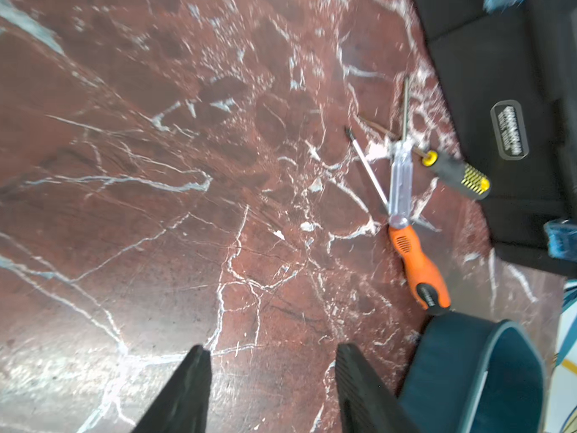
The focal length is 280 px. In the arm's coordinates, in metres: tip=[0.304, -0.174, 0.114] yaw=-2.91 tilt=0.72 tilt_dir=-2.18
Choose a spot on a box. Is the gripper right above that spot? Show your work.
Box: at (473, 380)
Going straight down, the gripper lands at: (186, 278)
Gap right in the picture ≈ 0.223 m
Gap up in the picture ≈ -0.102 m
Picture right, in the arm's axes = (cos(yaw), sin(yaw)) = (cos(-2.91), sin(-2.91)) = (-0.973, -0.230)
Picture up, in the arm's axes = (-sin(yaw), cos(yaw)) = (0.230, -0.973)
Move = gap right · picture right + gap up · picture up = 0.223 · (-0.973, -0.230) + (-0.102) · (0.230, -0.973) = (-0.240, 0.048) m
Goal = tip + move = (0.304, -0.174) + (-0.240, 0.048) = (0.064, -0.126) m
Distance to move = √((-0.240)² + 0.048²) = 0.245 m
Lined up (within 0.02 m)? 0.245 ≥ 0.02, so no
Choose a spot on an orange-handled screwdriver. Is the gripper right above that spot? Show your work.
Orange-handled screwdriver: at (418, 266)
Going straight down, the gripper lands at: (186, 278)
Gap right in the picture ≈ 0.206 m
Gap up in the picture ≈ -0.016 m, ignoring height (the point only appears above the landing spot because of the viewpoint)
Picture right, in the arm's axes = (cos(yaw), sin(yaw)) = (cos(-2.91), sin(-2.91)) = (-0.973, -0.230)
Picture up, in the arm's axes = (-sin(yaw), cos(yaw)) = (0.230, -0.973)
Move = gap right · picture right + gap up · picture up = 0.206 · (-0.973, -0.230) + (-0.016) · (0.230, -0.973) = (-0.204, -0.032) m
Goal = tip + move = (0.304, -0.174) + (-0.204, -0.032) = (0.100, -0.206) m
Distance to move = √((-0.204)² + (-0.032)²) = 0.206 m
Lined up (within 0.02 m)? 0.206 ≥ 0.02, so no
